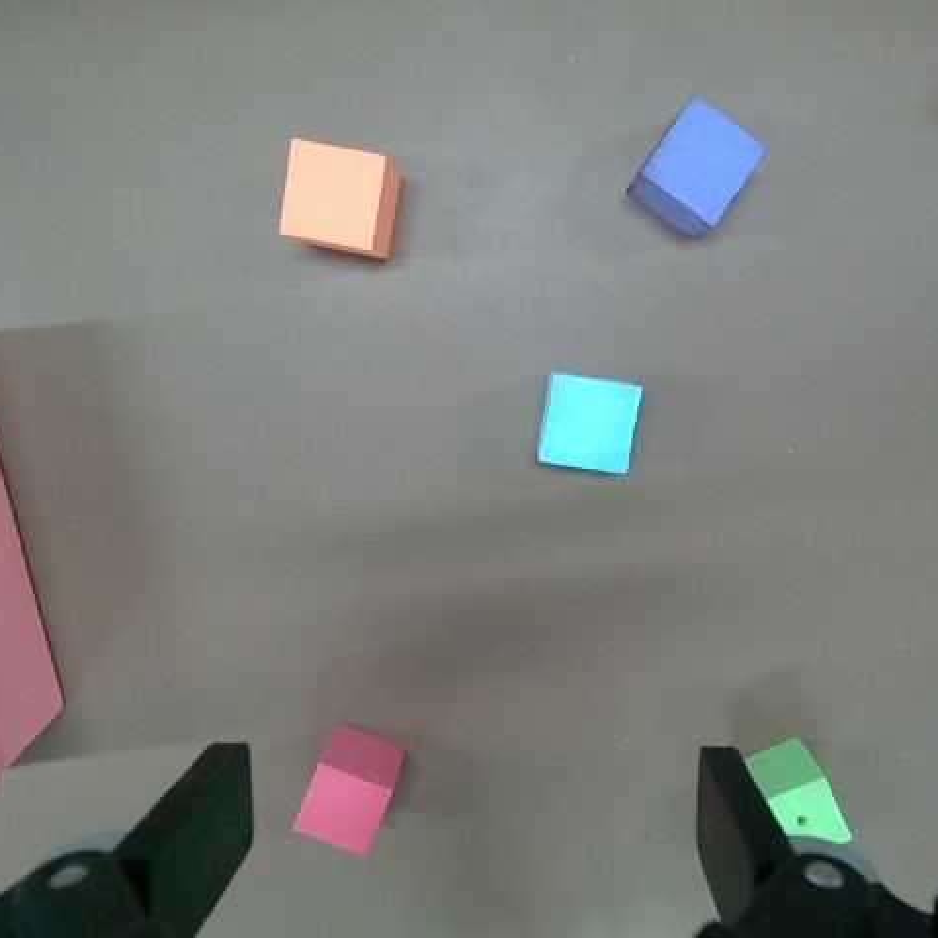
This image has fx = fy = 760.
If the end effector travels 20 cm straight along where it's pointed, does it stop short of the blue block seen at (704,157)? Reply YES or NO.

YES.

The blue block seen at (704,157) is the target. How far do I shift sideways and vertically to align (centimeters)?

12.2 cm to the right, 23.6 cm up.

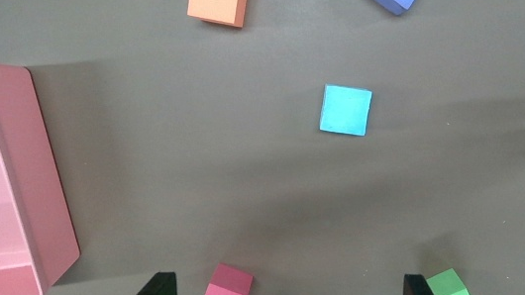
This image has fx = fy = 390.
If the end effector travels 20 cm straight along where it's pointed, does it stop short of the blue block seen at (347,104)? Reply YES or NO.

YES.

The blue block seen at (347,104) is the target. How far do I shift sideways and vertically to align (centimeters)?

5.1 cm to the right, 7.6 cm up.

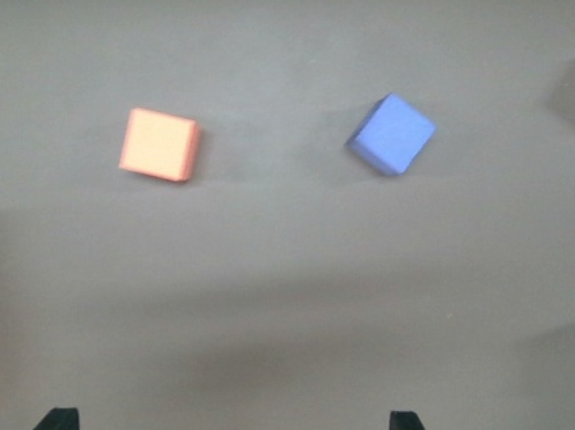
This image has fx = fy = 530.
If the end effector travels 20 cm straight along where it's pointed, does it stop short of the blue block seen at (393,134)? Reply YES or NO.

YES.

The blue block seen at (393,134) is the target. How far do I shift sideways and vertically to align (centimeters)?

13.2 cm to the right, 12.0 cm up.

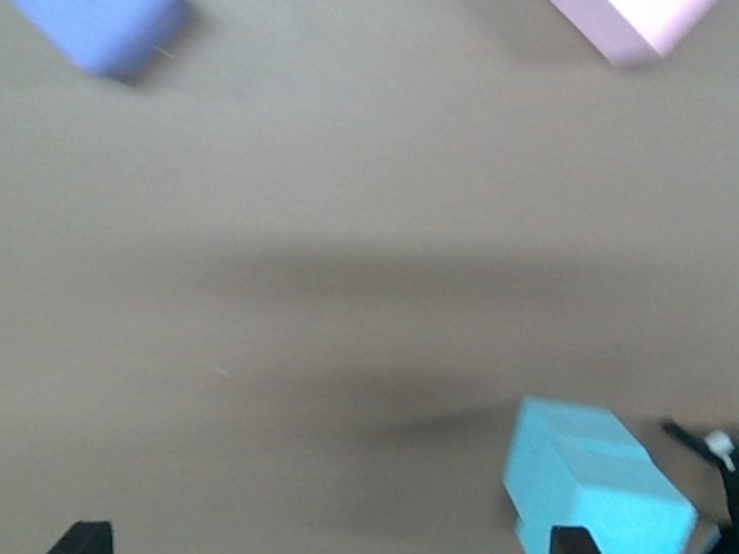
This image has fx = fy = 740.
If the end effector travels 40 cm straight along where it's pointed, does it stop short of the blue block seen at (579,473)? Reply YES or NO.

NO.

